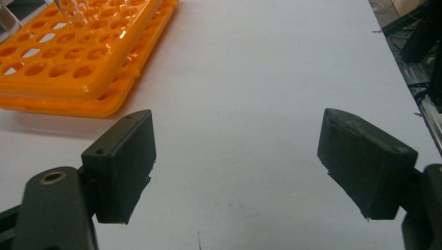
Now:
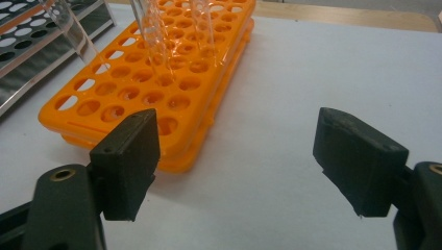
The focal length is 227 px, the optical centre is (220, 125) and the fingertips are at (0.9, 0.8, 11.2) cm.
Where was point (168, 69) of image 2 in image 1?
[89, 30]
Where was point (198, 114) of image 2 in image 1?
[116, 58]
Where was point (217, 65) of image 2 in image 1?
[135, 21]
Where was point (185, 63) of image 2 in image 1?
[106, 24]
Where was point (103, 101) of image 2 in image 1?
[27, 60]
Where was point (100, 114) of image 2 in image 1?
[24, 70]
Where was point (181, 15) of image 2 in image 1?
out of view
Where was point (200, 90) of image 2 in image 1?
[118, 40]
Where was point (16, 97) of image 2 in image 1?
out of view
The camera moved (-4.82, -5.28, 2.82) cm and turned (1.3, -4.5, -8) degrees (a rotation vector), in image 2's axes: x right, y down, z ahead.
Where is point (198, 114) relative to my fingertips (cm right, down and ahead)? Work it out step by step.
Same point in image 1: (116, 58)
Lens distortion: small
Without the rotation = (116, 58) rotated by (-1.3, 4.5, 8) degrees = (147, 53)
Shift in y = 53 - 114 = -61 px
Pixels from centre = 53 - 125 = -72 px
Depth = (focal length · move down - pixels from centre · move ahead) / shift = (227 · (-5.28) - (-72) · 2.82) / (-61) = (-1198.56 - (-203.04)) / (-61) = -995.52 / (-61) = 16.3 cm
Right of the camera = (x - centre x) · depth / focal length = (198 - 220) · 16.3 / 227 = -1.6 cm
Down from the camera = (y - centre y) · depth / focal length = (114 - 125) · 16.3 / 227 = -0.8 cm
From the fingertips = (right, down, depth) - fingertips = (-1.6, -0.8, 16.3) - (0.9, 0.8, 11.2) = (-2.5, -1.6, 5.1) cm
Would closing now pinch that exact spot? no
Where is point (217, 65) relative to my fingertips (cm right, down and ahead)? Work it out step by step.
Same point in image 1: (135, 21)
Lens distortion: small
Without the rotation = (135, 21) rotated by (-1.3, 4.5, 8) degrees = (170, 20)
Shift in x = 170 - 217 = -47 px
Pixels from centre = 170 - 220 = -50 px
Depth = (focal length · move right - pixels from centre · move ahead) / shift = (227 · (-4.82) - (-50) · 2.82) / (-47) = (-1094.14 - (-141)) / (-47) = -953.14 / (-47) = 20.3 cm
Right of the camera = (x - centre x) · depth / focal length = (217 - 220) · 20.3 / 227 = -0.3 cm
Down from the camera = (y - centre y) · depth / focal length = (65 - 125) · 20.3 / 227 = -5.4 cm
From the fingertips = (right, down, depth) - fingertips = (-0.3, -5.4, 20.3) - (0.9, 0.8, 11.2) = (-1.2, -6.2, 9.1) cm
Would closing now pinch that exact spot? no
